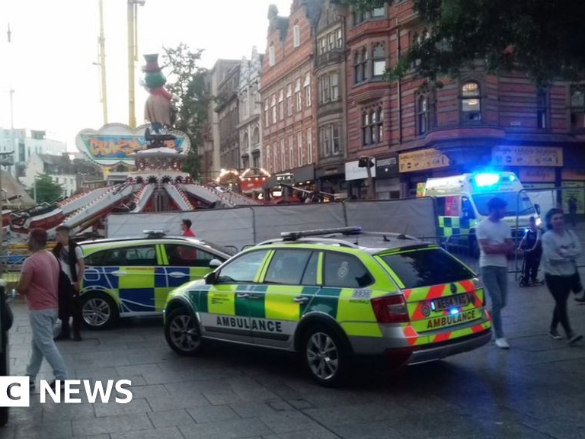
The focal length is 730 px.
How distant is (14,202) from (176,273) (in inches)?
1169

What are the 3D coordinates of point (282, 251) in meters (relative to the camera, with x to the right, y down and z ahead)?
(-0.11, 0.37, 8.40)

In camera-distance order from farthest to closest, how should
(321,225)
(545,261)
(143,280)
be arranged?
(321,225)
(143,280)
(545,261)

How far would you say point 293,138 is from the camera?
4856 cm

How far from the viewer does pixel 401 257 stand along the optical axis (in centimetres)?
761

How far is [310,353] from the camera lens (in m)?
7.71

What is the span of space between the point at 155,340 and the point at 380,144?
27.2 meters

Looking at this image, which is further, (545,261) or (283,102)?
(283,102)

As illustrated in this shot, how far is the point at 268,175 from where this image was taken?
1318 inches

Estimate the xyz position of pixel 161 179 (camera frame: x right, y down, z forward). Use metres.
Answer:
(-4.46, -1.37, 24.93)

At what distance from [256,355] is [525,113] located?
1013 inches

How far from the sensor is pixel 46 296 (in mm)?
7444

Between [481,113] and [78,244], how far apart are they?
22582mm

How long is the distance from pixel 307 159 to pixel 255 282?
3777cm

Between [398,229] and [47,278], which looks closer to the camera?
[47,278]

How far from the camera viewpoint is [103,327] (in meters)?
11.9

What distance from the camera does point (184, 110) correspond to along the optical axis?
155 ft

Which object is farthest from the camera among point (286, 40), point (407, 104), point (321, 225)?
point (286, 40)

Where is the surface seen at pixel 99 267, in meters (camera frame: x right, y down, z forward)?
(-3.15, 0.78, 11.92)

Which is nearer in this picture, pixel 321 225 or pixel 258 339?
pixel 258 339

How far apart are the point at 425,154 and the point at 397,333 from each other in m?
26.7

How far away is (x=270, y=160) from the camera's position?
180ft

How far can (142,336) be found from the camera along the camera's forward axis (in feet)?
36.6
